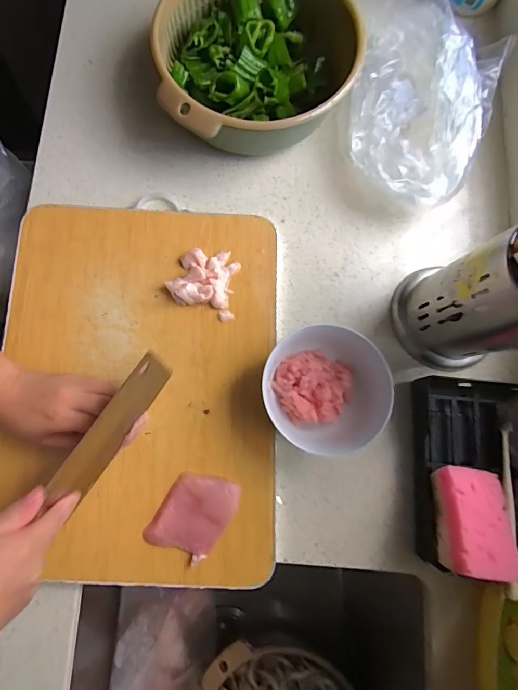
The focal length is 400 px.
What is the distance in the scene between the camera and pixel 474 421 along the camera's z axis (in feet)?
1.590

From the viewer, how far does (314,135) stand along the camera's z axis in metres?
0.520

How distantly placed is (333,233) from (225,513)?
1.109 feet

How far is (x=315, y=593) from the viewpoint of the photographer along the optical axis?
77.0cm

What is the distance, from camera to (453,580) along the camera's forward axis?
45.5 cm

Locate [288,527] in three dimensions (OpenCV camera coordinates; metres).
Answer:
(0.024, 0.189, 0.445)

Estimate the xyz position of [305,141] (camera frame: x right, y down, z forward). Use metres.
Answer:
(0.051, -0.262, 0.513)

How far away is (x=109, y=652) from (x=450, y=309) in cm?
64.2

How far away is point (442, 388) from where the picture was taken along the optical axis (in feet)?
1.563

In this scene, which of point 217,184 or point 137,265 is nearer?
point 137,265

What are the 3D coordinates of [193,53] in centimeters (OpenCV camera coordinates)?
(-8.5, -35.8, 46.7)

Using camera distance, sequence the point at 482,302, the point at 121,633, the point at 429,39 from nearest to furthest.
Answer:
the point at 482,302
the point at 429,39
the point at 121,633

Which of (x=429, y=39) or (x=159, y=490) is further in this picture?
(x=429, y=39)

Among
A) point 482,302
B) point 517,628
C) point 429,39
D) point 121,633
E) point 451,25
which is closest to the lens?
point 482,302

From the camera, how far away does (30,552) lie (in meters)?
0.290

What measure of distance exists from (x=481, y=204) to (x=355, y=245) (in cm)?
17.5

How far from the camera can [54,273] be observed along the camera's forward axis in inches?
16.86

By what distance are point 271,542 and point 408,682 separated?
17.39 inches

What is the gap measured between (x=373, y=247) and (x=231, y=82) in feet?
0.841

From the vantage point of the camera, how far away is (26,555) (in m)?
0.288

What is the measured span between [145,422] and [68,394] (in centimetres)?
8.7

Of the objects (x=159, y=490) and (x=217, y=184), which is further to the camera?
(x=217, y=184)

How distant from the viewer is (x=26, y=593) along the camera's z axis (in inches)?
11.47
